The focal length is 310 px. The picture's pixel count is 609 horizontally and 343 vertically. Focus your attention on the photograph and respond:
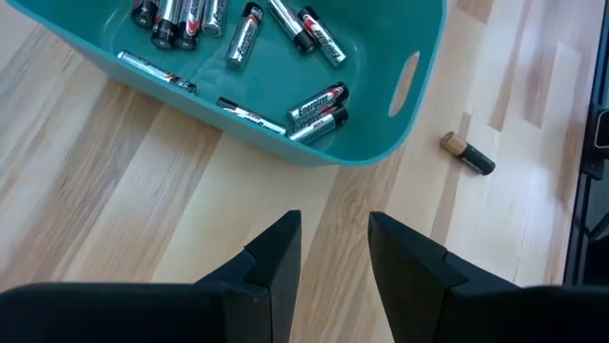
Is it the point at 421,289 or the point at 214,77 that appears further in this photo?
the point at 214,77

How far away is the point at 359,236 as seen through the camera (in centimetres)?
22.8

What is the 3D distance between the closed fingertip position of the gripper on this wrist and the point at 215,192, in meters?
0.120

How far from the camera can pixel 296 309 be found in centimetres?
20.8

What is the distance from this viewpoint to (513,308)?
4.1cm

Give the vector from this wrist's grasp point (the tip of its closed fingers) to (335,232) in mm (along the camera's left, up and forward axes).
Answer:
(-10, -23, 114)

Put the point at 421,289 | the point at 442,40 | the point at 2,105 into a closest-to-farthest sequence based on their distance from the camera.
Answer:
the point at 421,289, the point at 2,105, the point at 442,40

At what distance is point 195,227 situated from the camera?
19.9 centimetres

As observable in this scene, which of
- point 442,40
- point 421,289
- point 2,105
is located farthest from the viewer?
point 442,40

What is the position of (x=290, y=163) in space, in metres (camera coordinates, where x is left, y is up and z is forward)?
(0.012, 0.008, 0.222)

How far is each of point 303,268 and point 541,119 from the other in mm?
274

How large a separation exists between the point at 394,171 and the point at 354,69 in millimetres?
86

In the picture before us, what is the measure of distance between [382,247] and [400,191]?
16.2cm

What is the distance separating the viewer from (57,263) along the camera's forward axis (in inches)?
6.92

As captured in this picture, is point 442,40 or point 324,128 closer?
point 324,128

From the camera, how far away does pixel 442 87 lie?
0.271 metres

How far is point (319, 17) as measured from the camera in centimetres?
23.5

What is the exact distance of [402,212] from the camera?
0.788ft

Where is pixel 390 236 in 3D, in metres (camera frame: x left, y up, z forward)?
(-0.022, -0.017, 0.082)

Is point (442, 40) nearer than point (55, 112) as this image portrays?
No

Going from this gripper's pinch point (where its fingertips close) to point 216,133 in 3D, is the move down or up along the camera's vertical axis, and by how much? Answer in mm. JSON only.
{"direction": "up", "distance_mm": 47}

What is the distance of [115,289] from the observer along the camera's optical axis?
0.119 feet

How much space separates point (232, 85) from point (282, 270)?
0.175m

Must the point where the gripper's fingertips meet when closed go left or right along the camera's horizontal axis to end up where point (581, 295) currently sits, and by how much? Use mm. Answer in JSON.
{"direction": "right", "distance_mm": 21}

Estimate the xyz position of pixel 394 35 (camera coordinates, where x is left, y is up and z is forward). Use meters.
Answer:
(-0.061, 0.096, 0.214)

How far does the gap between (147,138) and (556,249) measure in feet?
1.152

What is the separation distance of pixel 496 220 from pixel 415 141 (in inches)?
3.94
